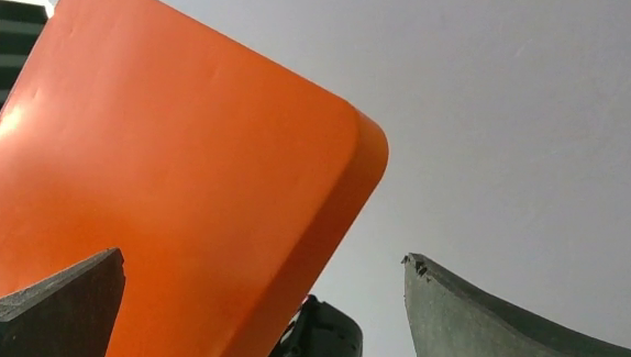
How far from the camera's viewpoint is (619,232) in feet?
2.067

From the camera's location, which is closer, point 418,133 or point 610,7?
point 610,7

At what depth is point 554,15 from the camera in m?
0.585

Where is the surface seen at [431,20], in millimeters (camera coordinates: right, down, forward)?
(146, -201, 625)

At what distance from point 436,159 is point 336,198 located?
0.554 metres

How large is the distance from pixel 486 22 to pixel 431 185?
0.722 feet

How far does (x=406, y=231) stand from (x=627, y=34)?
0.356 meters

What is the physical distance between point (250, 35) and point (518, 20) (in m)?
0.355

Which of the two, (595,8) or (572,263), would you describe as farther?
(572,263)

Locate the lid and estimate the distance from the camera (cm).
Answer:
(168, 243), 17.3 cm

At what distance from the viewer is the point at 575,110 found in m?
0.606

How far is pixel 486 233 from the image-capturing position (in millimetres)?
680

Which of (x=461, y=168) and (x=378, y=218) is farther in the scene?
(x=378, y=218)

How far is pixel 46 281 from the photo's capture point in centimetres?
10.6

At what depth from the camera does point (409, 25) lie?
2.082 ft

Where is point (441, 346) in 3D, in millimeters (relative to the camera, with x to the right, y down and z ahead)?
(29, 40, 113)

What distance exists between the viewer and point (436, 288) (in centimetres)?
11.7

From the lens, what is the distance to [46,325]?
0.095 meters
